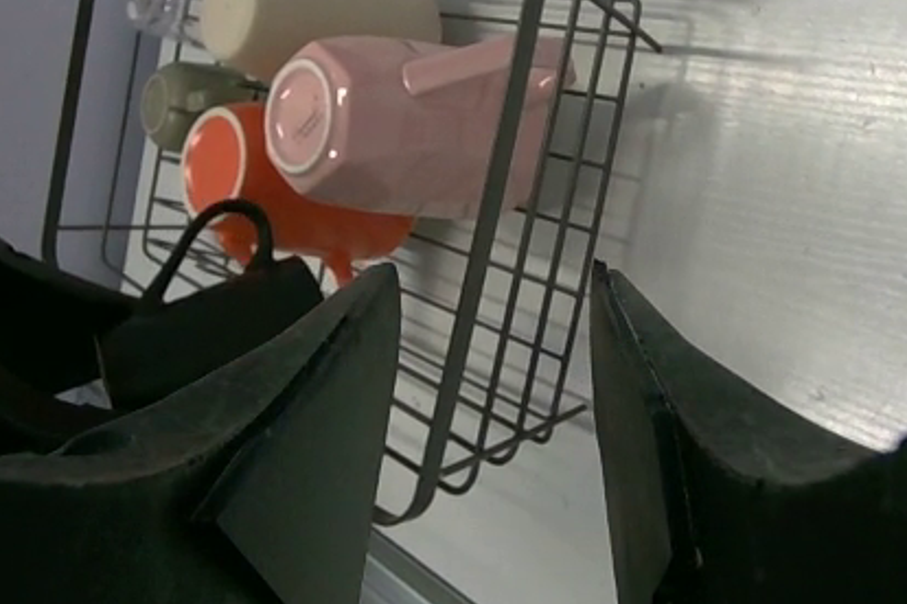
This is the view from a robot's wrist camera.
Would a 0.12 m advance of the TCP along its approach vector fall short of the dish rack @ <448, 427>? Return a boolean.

False

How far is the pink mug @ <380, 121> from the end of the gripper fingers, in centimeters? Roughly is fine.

20

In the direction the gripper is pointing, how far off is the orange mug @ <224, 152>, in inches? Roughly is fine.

7

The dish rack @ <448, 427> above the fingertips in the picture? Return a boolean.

False

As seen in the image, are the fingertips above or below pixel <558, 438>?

Above

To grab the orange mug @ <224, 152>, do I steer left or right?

left

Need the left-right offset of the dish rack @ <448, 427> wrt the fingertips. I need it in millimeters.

left: 22

